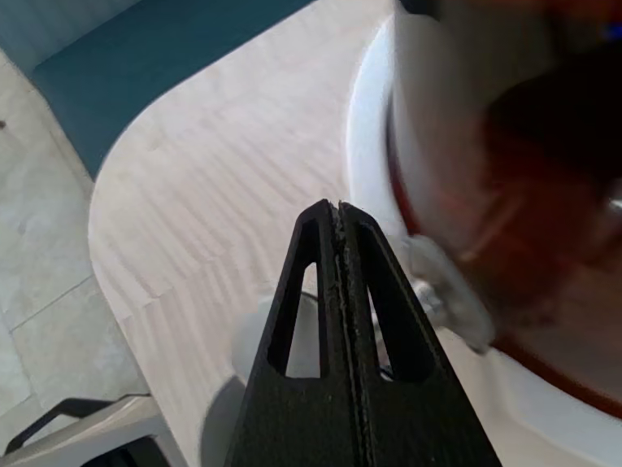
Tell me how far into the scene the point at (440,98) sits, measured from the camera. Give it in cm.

10.3 centimetres.

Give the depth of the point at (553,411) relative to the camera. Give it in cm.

12.6 centimetres.

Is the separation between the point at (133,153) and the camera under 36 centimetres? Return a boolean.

False

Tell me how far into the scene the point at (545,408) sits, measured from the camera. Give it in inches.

5.0 inches.

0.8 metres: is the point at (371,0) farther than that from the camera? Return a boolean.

False

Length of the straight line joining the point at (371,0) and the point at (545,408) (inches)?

18.7 inches.

